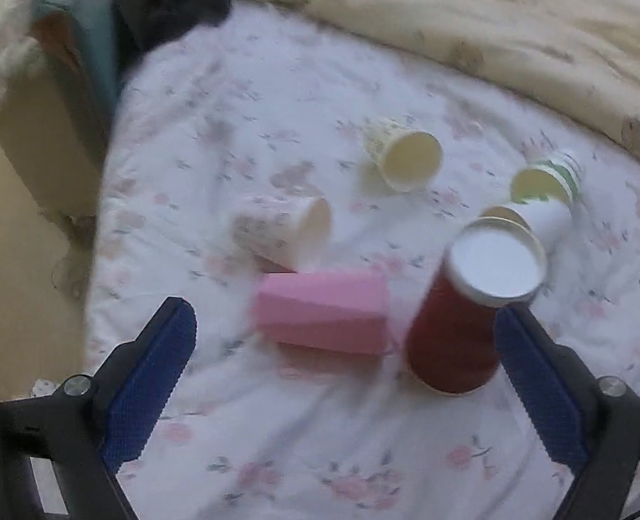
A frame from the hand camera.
What's the depth to pixel (361, 13) in mm? Roughly is fine. Digits only.
Answer: 599
Quick sanity check: pixel (49, 221) more than 2000 mm out from the camera? Yes or no?
Answer: no
Length of the straight line joining pixel (49, 221) and pixel (361, 13) in mm? Roughly is fine. Digits only.
Answer: 1104
Work out how far pixel (266, 351) is from the camera's viewpoint. Use mm. Roughly is fine. Digits only.
Answer: 310
Measure pixel (266, 351) to pixel (100, 267), straight line. Use mm. Roughly is fine. Digits only.
Answer: 189
How much more distant from the viewpoint is pixel (619, 247) than pixel (621, 359) in mm? Roughly is fine. Digits only.
Answer: 69
Please report the distance between the lens and pixel (80, 225). Use mm. Roughly is fine. Digits only.
Answer: 1024
How far does pixel (100, 267) lie from the point of view of this shot in mm? Roughly is fine. Digits only.
Answer: 349
